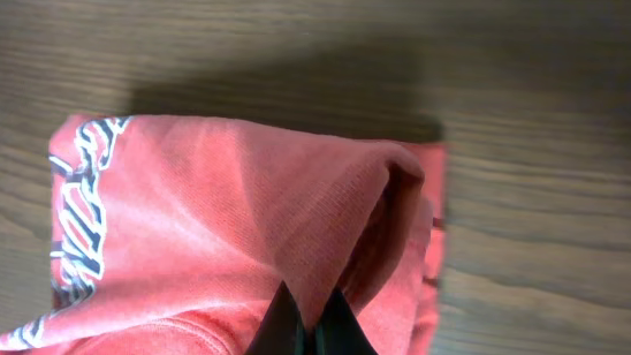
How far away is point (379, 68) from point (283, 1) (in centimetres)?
7.4

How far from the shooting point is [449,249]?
0.218 meters

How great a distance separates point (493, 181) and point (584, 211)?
1.94 inches

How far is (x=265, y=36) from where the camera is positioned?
23.1 cm

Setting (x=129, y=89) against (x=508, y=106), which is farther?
(x=129, y=89)

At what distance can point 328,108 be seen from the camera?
0.226 metres

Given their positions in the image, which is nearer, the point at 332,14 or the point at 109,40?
the point at 332,14

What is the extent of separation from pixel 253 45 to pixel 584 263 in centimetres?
22.8

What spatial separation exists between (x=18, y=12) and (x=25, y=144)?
0.316 ft

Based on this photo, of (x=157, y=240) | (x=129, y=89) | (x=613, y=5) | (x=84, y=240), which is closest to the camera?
(x=157, y=240)

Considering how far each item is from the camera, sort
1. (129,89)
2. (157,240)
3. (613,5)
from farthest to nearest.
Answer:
1. (129,89)
2. (613,5)
3. (157,240)

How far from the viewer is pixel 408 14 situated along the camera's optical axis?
218mm

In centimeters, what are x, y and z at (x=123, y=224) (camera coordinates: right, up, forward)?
(-8.0, -1.9, 15.3)

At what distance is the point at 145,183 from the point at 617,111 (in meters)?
0.240

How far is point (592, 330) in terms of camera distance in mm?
207

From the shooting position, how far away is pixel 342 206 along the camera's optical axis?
3.86 inches

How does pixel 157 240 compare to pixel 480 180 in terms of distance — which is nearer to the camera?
pixel 157 240

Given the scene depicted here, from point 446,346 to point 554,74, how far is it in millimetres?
165

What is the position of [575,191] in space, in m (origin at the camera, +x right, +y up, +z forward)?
(0.142, -0.008, 0.207)

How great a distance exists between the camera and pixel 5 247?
0.862ft

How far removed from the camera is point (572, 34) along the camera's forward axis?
0.205 metres

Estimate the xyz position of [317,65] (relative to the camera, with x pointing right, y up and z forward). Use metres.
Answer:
(0.001, 0.069, 0.227)

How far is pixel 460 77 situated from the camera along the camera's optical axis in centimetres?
21.5
